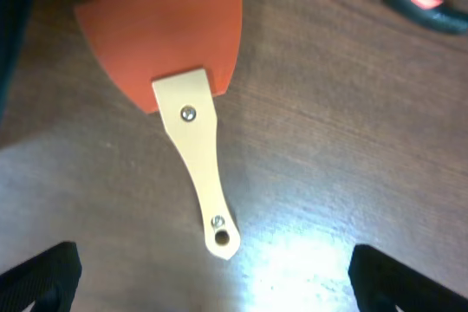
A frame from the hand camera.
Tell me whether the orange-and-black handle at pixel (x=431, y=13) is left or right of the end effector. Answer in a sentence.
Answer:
That's right.
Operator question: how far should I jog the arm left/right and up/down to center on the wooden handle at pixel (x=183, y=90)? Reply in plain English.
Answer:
1.9 cm to the left and 3.6 cm up to line up with the wooden handle at pixel (x=183, y=90).
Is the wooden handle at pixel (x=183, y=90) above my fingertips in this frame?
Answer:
Yes.
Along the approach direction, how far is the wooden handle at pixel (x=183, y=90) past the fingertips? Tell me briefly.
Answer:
Still 10.1 cm.
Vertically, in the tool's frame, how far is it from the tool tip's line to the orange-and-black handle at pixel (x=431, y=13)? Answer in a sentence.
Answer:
Shift 7.9 cm up to line up.
